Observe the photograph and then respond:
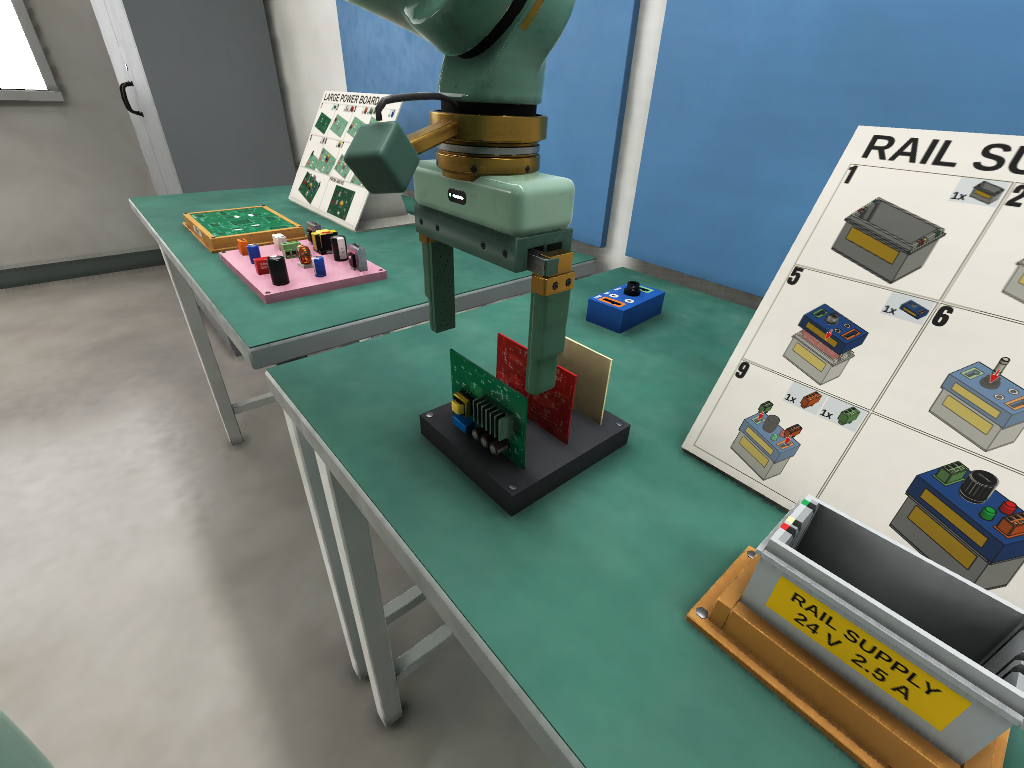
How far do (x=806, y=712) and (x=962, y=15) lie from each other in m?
0.68

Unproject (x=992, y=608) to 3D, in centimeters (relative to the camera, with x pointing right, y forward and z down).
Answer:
(23.0, 22.4, 10.7)

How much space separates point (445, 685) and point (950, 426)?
3.506 feet

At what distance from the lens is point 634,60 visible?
78.2 centimetres

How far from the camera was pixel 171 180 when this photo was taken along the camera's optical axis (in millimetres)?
1968

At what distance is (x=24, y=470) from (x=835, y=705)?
2.23 meters

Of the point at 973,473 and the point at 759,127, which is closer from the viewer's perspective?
the point at 973,473

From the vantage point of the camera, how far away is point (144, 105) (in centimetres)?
187.5

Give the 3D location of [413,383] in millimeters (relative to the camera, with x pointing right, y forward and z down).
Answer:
(-109, 519, -1)

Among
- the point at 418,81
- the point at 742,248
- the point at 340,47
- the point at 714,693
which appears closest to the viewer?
the point at 714,693

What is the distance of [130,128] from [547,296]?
3918 millimetres

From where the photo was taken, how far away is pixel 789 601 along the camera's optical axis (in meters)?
0.25

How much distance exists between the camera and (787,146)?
642mm

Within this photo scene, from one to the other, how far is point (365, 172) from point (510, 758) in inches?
43.65

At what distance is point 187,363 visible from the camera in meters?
2.19

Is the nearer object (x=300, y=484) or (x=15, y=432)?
(x=300, y=484)

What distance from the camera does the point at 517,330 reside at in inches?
25.39

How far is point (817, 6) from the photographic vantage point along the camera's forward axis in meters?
0.57

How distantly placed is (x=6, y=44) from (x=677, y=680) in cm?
406.9

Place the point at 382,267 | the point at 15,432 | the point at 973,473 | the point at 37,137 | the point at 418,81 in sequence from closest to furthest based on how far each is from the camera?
the point at 973,473 < the point at 382,267 < the point at 418,81 < the point at 15,432 < the point at 37,137

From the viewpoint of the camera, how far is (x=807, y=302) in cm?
38.4

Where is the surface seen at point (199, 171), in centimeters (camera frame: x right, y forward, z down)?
(-124.4, 186.1, -84.6)

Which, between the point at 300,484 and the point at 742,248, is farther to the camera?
the point at 300,484
